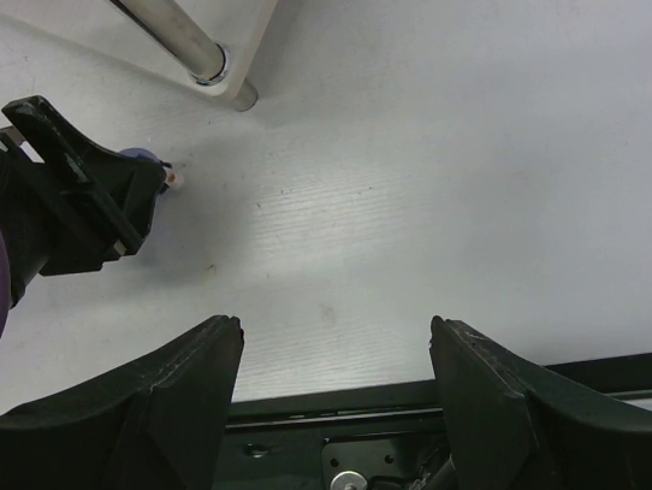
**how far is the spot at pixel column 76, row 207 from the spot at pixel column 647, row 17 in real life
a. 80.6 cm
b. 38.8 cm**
b. 38.8 cm

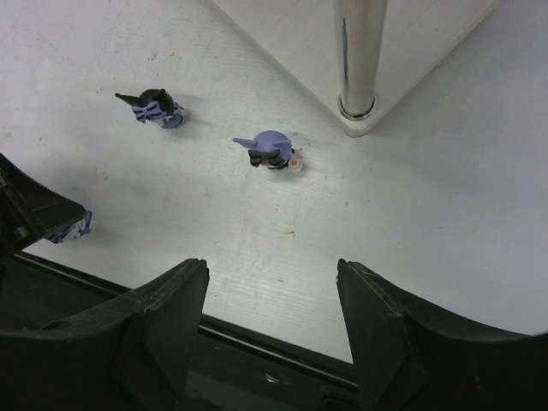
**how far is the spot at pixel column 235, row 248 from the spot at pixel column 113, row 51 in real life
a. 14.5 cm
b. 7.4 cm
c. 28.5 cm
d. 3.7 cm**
c. 28.5 cm

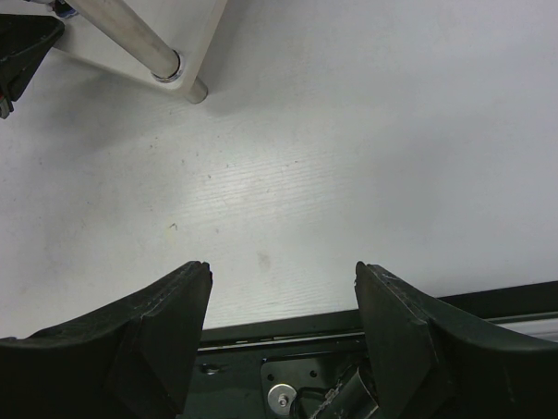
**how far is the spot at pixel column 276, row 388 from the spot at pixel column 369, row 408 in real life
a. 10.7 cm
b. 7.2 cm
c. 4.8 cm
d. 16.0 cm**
d. 16.0 cm

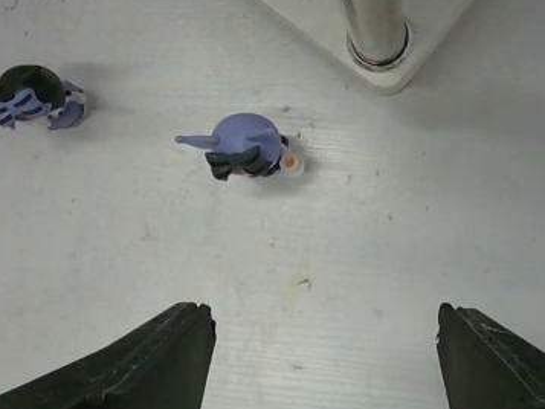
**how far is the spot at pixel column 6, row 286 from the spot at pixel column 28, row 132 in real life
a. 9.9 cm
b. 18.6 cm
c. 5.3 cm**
a. 9.9 cm

